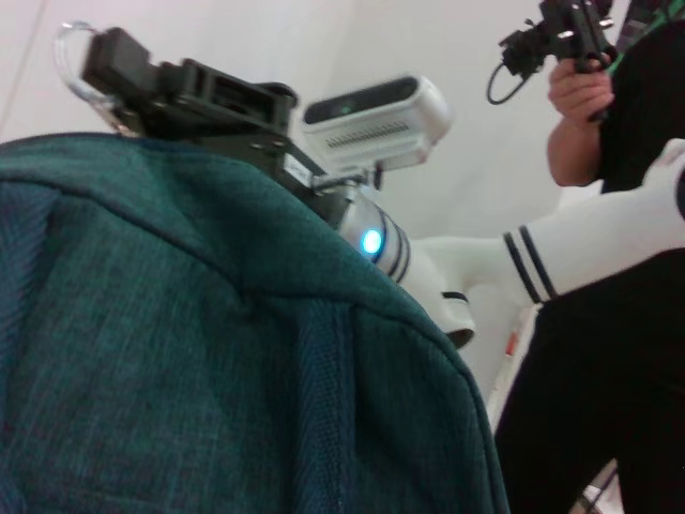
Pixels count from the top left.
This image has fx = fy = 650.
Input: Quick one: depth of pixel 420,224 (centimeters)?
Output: about 157.0 centimeters
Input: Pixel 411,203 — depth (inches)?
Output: about 61.8 inches
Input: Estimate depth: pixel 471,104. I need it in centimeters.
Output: about 154.9 centimeters
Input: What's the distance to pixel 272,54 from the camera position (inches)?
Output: about 46.0 inches
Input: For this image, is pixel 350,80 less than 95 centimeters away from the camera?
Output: no
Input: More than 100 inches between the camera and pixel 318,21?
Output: no
